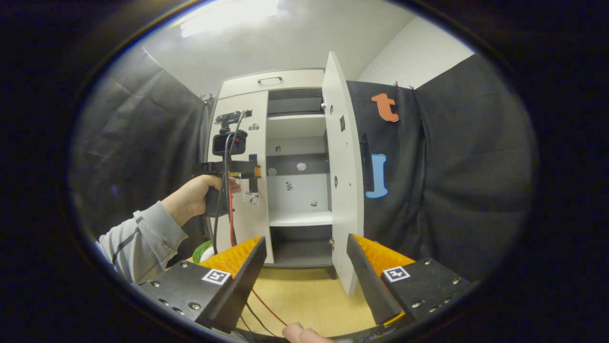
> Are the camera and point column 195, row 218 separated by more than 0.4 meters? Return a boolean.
True
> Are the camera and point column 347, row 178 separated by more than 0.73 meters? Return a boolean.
False
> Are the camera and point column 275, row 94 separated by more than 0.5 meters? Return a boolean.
True
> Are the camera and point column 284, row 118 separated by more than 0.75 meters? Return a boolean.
False
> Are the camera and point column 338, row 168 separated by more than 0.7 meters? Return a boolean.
False
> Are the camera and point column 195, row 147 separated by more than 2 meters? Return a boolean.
False
